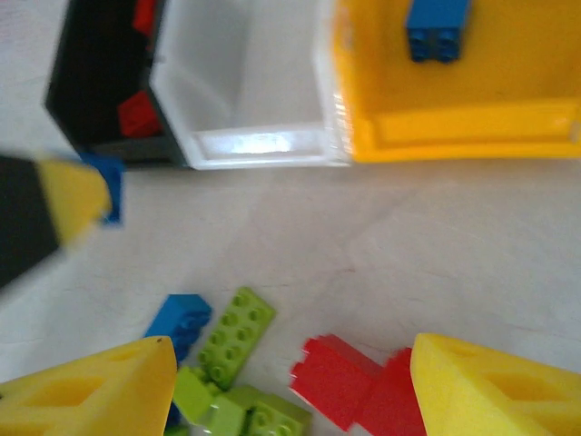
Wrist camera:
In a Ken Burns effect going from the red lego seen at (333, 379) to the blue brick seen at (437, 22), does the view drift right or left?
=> right
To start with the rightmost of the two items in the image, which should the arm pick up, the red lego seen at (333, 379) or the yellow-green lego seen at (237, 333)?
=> the red lego
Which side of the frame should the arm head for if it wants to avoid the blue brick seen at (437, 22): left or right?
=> left
